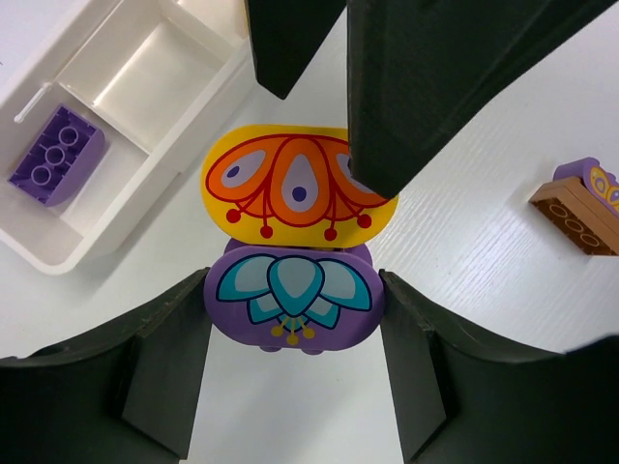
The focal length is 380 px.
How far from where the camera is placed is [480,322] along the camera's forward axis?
0.286 m

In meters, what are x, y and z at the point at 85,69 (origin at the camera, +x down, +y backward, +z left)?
(-0.109, -0.251, 0.152)

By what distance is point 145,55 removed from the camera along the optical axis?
278mm

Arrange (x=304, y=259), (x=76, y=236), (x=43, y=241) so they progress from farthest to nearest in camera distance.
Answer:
(x=76, y=236) → (x=43, y=241) → (x=304, y=259)

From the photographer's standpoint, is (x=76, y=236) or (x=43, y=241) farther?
(x=76, y=236)

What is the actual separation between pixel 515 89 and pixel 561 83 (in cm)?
3.6

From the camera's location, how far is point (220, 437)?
276mm

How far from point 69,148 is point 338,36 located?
8.28 inches

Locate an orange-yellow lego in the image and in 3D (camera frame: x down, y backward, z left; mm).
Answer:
[289,185], at (-15, -119, 7)

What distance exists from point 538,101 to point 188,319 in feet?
1.001

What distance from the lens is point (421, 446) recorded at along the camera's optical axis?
91 mm

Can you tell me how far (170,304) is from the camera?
0.106 meters

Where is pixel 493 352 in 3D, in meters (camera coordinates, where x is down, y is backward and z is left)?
(0.022, -0.069, -0.033)

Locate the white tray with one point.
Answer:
(155,73)

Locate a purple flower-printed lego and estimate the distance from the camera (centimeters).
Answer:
(289,313), 13.1 centimeters

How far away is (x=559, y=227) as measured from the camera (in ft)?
0.947

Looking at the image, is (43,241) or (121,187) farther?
(121,187)

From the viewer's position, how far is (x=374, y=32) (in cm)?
6.0

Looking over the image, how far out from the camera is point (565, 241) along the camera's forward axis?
290mm

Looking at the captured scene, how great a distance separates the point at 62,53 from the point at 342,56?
7.36 inches
